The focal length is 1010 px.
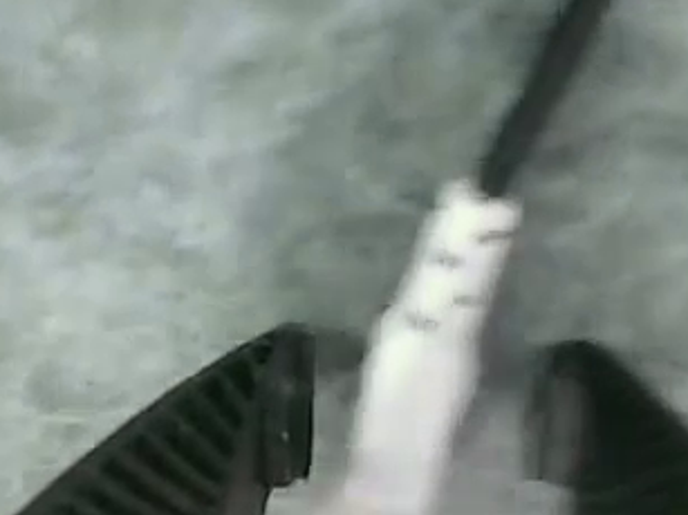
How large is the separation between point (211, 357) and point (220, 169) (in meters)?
0.03

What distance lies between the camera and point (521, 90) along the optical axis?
0.329ft

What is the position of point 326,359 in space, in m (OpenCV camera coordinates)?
(-0.002, 0.012, 0.120)

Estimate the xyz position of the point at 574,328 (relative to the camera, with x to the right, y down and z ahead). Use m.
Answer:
(0.026, 0.008, 0.115)

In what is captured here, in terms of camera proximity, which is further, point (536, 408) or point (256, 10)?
point (536, 408)

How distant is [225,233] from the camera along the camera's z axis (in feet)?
0.37

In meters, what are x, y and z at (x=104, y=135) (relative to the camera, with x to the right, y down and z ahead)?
(-0.025, -0.013, 0.107)

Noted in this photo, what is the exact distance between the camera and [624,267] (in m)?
0.11

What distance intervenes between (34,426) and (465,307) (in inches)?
2.34

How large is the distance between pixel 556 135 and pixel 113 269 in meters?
0.05

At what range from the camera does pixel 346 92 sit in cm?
10.2

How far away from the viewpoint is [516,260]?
0.364 ft

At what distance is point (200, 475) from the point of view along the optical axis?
0.10 m

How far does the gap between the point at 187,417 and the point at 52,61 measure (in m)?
0.04

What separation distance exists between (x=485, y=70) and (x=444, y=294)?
23mm

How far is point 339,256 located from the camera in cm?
11.3

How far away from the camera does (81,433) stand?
0.424 feet

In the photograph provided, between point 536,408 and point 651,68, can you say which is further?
point 536,408

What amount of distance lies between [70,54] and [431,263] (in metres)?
0.04

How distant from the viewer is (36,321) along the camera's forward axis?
0.12m
